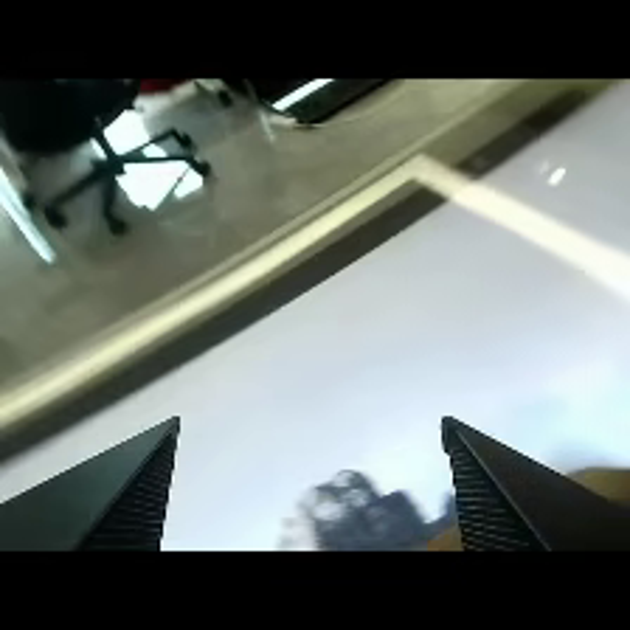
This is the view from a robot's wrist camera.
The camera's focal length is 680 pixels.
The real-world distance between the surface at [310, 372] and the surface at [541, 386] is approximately 0.165 m.
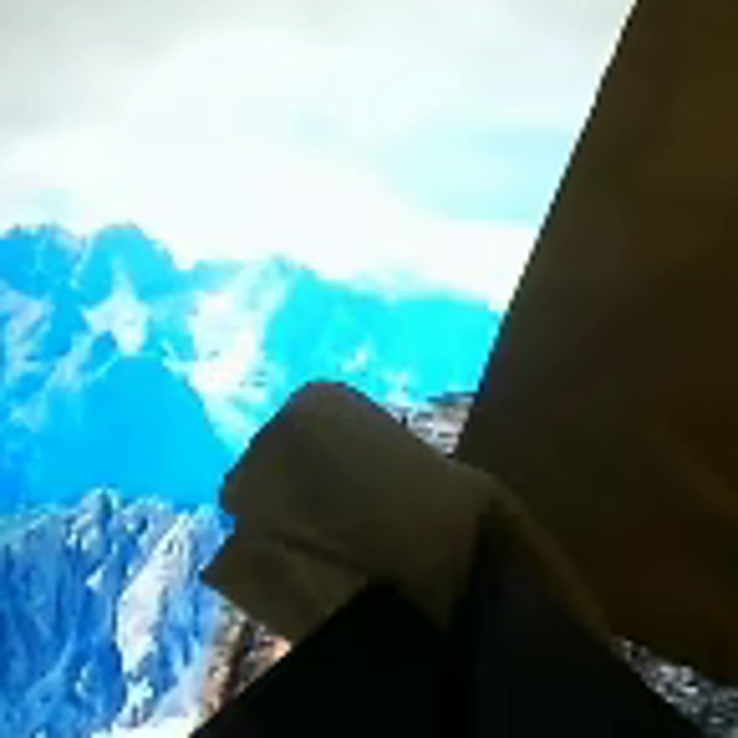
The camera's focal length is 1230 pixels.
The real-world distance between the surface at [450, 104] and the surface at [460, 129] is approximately 0.011 m.
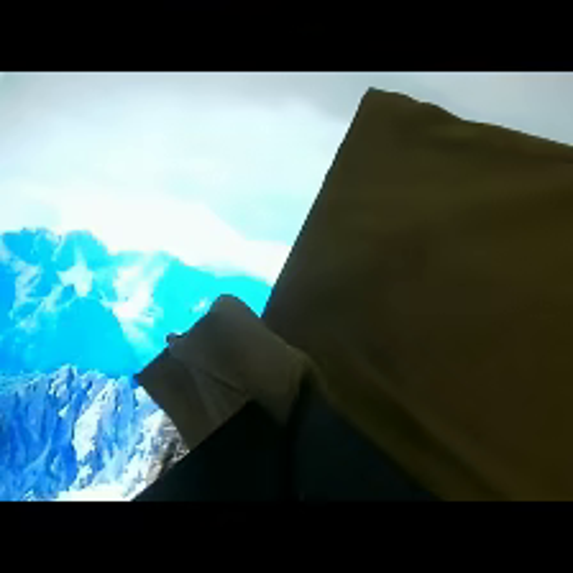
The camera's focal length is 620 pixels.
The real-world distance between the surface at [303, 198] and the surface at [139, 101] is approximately 0.153 m.
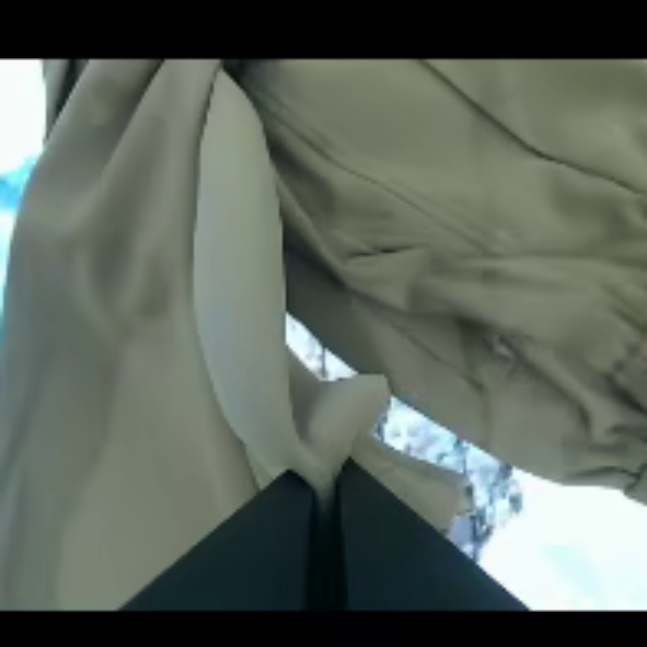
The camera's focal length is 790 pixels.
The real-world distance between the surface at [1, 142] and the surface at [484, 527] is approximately 0.316 m.
